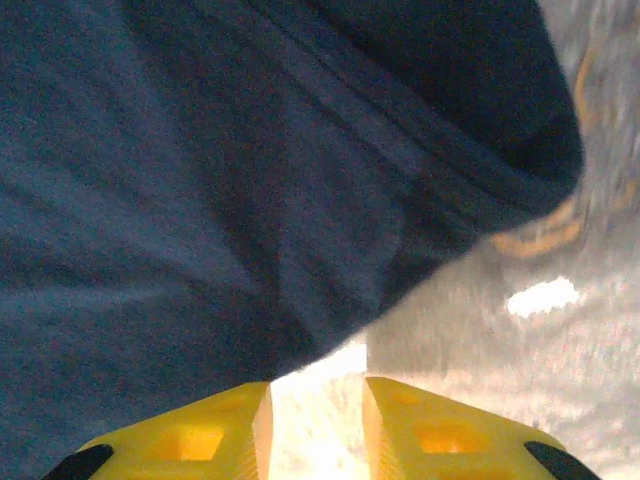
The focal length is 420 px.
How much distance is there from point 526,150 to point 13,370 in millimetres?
143

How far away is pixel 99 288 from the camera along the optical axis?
4.12 inches

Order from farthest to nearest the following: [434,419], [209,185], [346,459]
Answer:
[346,459], [209,185], [434,419]

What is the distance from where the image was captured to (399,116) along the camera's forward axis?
0.263 ft

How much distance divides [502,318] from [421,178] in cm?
3.7

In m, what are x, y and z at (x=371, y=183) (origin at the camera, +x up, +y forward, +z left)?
(0.011, 0.085, -0.010)

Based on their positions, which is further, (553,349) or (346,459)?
(346,459)

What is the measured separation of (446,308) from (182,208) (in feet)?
0.208

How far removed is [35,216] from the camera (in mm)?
102

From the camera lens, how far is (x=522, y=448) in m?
0.061

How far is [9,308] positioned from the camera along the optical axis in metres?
0.110

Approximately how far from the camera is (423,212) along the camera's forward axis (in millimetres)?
84

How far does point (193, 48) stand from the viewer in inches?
3.32

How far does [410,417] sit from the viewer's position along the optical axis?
0.236 feet

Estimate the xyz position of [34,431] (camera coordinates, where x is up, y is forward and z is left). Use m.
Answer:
(-0.058, 0.125, 0.087)

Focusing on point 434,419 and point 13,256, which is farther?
point 13,256

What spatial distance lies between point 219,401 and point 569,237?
0.076 metres

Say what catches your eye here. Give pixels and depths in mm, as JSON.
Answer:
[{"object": "navy hem", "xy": [184, 177], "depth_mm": 93}]
